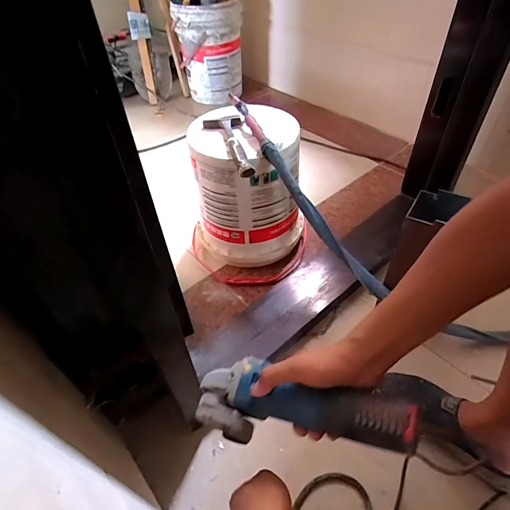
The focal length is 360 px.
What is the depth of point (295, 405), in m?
0.396
